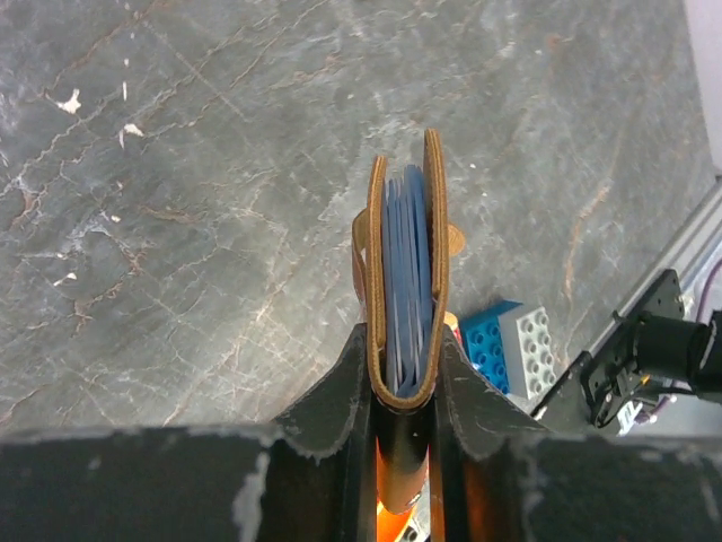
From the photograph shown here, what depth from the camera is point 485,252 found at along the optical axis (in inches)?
14.52

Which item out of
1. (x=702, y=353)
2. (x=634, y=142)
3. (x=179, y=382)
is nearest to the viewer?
(x=179, y=382)

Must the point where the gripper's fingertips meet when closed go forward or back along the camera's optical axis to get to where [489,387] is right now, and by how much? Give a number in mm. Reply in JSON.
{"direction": "back", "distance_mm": 56}

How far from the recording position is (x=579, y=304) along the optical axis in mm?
440

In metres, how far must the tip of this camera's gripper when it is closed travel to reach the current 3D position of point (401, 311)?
0.047

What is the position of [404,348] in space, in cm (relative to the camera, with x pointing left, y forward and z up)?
(-0.9, 10.0, -1.6)

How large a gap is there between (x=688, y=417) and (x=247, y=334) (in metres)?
0.591

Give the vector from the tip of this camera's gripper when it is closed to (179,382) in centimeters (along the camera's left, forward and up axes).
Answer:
(10.5, 10.9, -3.7)

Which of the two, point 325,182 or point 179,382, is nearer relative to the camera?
point 179,382

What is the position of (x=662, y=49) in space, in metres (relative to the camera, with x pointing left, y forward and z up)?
(-0.325, 0.491, 0.239)

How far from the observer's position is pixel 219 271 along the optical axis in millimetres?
264

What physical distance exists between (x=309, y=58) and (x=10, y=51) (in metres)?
0.136

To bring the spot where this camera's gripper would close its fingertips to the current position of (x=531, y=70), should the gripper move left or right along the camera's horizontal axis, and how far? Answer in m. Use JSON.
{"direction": "right", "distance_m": 0.124}

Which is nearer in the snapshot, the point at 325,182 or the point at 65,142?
the point at 65,142

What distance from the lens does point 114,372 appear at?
242 millimetres

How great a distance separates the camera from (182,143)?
0.250m

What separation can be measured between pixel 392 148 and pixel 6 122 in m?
0.194

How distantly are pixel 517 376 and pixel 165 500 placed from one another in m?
0.350

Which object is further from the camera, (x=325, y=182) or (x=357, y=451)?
(x=325, y=182)

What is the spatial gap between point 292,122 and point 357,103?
0.149 feet

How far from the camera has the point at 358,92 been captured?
0.299 m

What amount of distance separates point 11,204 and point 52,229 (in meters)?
0.017

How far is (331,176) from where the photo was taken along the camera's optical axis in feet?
0.963

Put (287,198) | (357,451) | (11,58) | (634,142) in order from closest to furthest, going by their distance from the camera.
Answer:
(357,451)
(11,58)
(287,198)
(634,142)

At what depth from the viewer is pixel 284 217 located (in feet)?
0.920

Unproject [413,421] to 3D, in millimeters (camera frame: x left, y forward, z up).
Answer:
(-11, 101, -31)

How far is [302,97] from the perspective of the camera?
0.280 meters
